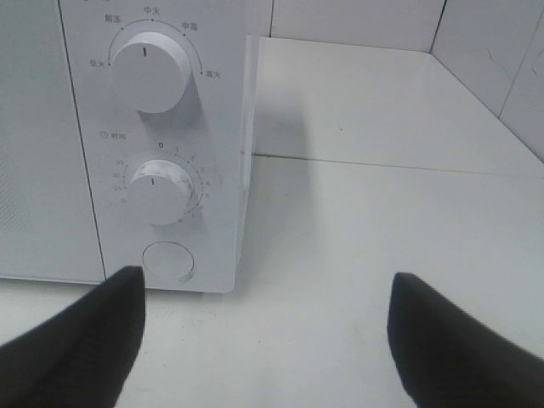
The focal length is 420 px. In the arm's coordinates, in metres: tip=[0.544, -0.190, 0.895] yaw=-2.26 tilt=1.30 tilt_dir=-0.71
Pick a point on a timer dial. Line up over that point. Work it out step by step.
Timer dial: at (157, 189)
Going straight down, the gripper lands: below the image
Gap right in the image ≈ -0.061 m
Gap up in the image ≈ 0.122 m
Image right, in the arm's axes = (cos(yaw), sin(yaw)) = (cos(-2.26), sin(-2.26)) = (-0.636, -0.772)
Image up, in the arm's axes = (-sin(yaw), cos(yaw)) = (0.772, -0.636)
Move = gap right * image right + gap up * image up = -0.061 * (-0.636, -0.772) + 0.122 * (0.772, -0.636) = (0.133, -0.030) m
Target = tip + move = (0.544, -0.190) + (0.133, -0.030) = (0.677, -0.220) m
Distance to move = sqrt(0.133^2 + (-0.030)^2) = 0.136 m
Lined up before the move (within 0.02 m)? 0.136 >= 0.02, so no
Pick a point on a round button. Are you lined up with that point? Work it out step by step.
Round button: at (168, 262)
Going straight down, the gripper lands: below the image
Gap right in the image ≈ -0.059 m
Gap up in the image ≈ 0.133 m
Image right, in the arm's axes = (cos(yaw), sin(yaw)) = (cos(-2.26), sin(-2.26)) = (-0.636, -0.772)
Image up, in the arm's axes = (-sin(yaw), cos(yaw)) = (0.772, -0.636)
Move = gap right * image right + gap up * image up = -0.059 * (-0.636, -0.772) + 0.133 * (0.772, -0.636) = (0.140, -0.039) m
Target = tip + move = (0.544, -0.190) + (0.140, -0.039) = (0.684, -0.229) m
Distance to move = sqrt(0.140^2 + (-0.039)^2) = 0.145 m
Lined up (within 0.02 m)? 0.145 >= 0.02, so no
